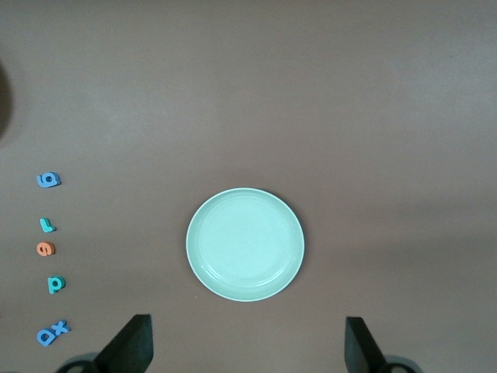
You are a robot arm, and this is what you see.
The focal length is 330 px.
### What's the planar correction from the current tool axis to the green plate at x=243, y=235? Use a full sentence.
To center the green plate at x=243, y=235 on the tool axis, the gripper moves 3.7 cm to the left and 4.0 cm down.

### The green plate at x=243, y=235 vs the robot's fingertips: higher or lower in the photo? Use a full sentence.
In the photo, the green plate at x=243, y=235 appears higher than the robot's fingertips.

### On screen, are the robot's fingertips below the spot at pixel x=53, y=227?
Yes.

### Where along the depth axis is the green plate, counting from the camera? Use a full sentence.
The distance between the lens and the green plate is 56.9 cm.

